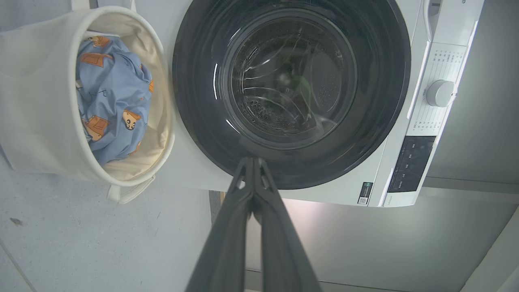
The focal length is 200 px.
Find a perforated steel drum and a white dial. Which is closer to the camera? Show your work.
Perforated steel drum: at (283, 105), depth ≈ 49.4 cm
White dial: at (440, 93), depth ≈ 41.7 cm
Depths: 41.7 < 49.4
Closer to the camera: white dial
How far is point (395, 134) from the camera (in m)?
0.46
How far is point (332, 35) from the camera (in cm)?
41.4
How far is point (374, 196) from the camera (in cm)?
52.6
